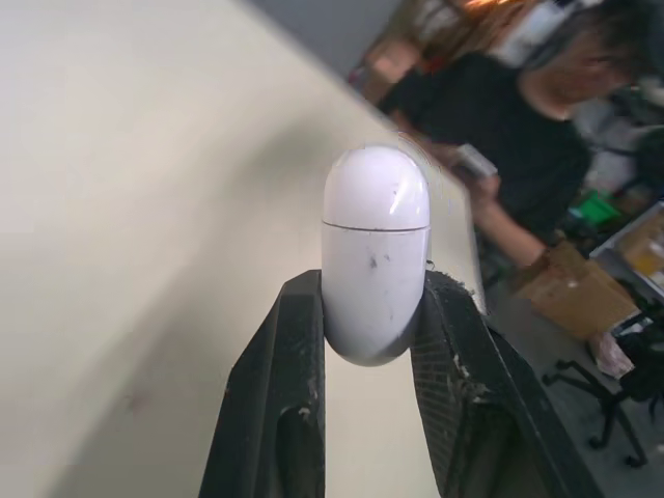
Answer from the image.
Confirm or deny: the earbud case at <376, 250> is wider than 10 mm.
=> Yes
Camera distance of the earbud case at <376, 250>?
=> 73 mm
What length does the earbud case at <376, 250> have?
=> 43 mm
